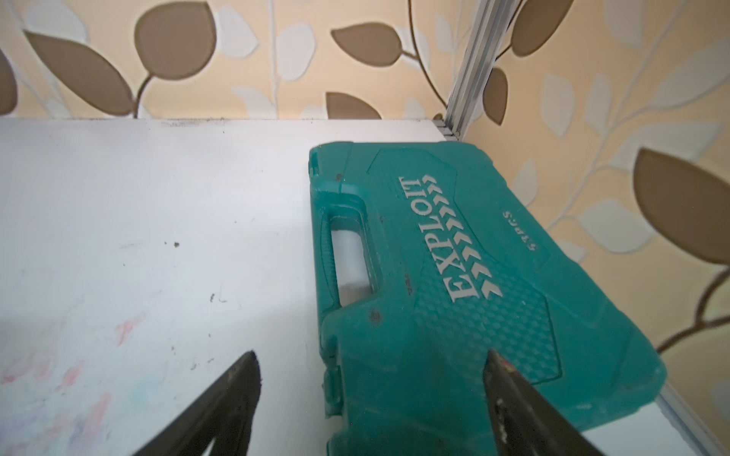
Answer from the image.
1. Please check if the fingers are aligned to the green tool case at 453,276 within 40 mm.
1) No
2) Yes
1) No
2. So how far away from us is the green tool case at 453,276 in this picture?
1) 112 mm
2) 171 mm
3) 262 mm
2) 171 mm
